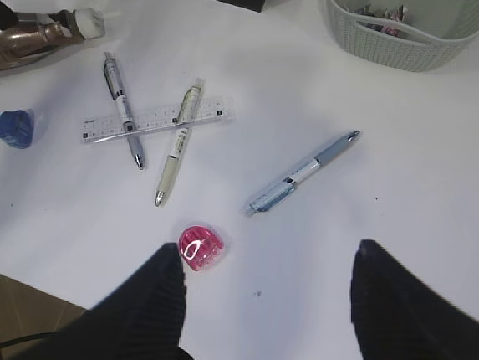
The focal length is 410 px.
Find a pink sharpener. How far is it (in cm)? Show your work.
Location: (199, 244)
Opposite edges: (184, 231), (213, 261)
Size in the image = sqrt((213 - 184)**2 + (261 - 231)**2) = 42 px
Actual size ~ 4.2 cm
Depth = focal length * actual size / size in the image = 410 * 4.2 / 42 = 41.0 cm
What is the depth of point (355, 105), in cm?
44.4
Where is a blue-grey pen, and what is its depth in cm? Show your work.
Location: (281, 191)
Opposite edges: (248, 214), (360, 133)
Size in the image = sqrt((360 - 248)**2 + (214 - 133)**2) = 138 px
Actual size ~ 14.4 cm
Depth = focal length * actual size / size in the image = 410 * 14.4 / 138 = 42.8 cm
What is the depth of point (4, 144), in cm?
47.6
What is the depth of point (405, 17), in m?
0.446
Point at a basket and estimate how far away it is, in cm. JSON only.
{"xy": [448, 11], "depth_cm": 45.6}
